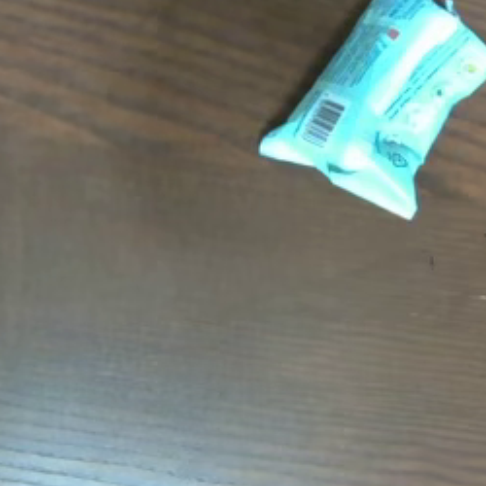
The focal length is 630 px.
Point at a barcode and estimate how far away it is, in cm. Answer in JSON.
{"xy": [323, 121], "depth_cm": 31.0}
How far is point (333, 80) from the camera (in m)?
0.317
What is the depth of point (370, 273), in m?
0.346
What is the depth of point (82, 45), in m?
0.316
